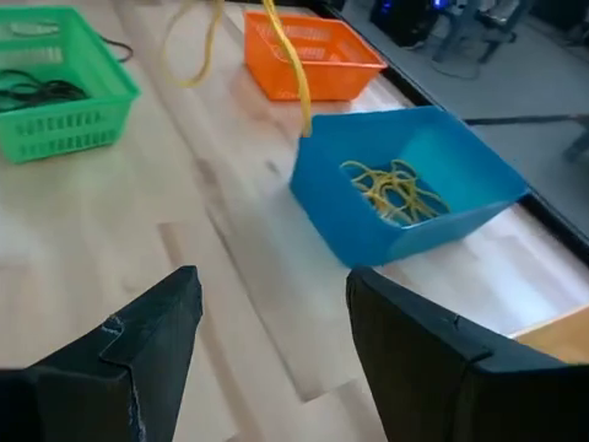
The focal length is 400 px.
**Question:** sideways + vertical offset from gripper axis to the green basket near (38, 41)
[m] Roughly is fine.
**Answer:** left by 0.20 m, then up by 0.08 m

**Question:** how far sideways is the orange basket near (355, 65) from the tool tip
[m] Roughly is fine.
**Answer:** right by 0.12 m

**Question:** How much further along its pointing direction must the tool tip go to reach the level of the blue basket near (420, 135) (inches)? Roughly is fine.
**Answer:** 13 in

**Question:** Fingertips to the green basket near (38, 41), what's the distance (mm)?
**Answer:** 385 mm

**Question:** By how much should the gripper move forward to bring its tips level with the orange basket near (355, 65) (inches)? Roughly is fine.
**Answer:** 15 in

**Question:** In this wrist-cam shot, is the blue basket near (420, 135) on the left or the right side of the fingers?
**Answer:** right

